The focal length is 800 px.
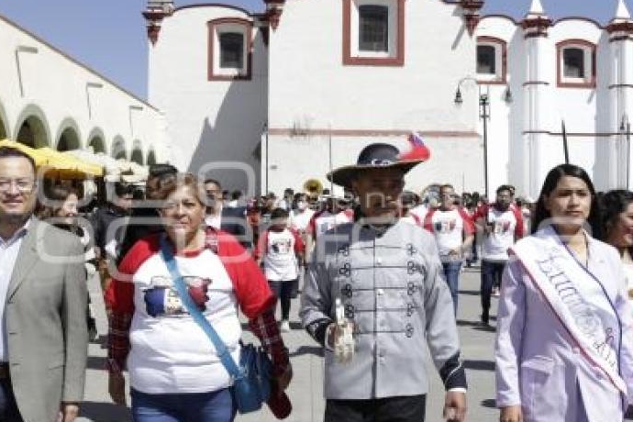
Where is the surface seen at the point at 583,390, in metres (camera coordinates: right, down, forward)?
(1.03, 0.69, 3.11)

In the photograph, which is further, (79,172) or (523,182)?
(523,182)

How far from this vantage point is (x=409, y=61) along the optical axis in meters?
33.9

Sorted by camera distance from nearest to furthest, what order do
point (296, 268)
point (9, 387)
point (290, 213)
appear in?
point (9, 387) < point (296, 268) < point (290, 213)

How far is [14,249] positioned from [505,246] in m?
8.20

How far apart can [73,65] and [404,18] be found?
1553 centimetres

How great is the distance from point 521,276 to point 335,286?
785 mm

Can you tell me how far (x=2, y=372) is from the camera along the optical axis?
10.2 ft

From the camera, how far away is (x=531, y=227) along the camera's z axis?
3733 millimetres

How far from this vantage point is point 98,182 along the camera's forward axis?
26891mm

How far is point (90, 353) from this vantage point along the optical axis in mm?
8307

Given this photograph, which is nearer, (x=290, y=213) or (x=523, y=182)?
(x=290, y=213)

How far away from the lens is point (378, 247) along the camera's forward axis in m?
3.45

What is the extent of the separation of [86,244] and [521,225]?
603 cm

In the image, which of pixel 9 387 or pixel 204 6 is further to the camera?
pixel 204 6

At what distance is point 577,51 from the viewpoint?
40.3 m

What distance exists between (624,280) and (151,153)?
3322 cm

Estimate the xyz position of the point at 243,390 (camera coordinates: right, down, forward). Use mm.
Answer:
(-319, 785, 3473)

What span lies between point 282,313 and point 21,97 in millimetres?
12478

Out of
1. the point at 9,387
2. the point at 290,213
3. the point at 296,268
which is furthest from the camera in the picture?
the point at 290,213

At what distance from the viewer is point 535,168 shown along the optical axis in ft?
126

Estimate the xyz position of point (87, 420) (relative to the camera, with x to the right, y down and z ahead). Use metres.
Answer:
(-1.69, 1.55, 5.84)

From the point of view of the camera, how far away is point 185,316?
133 inches
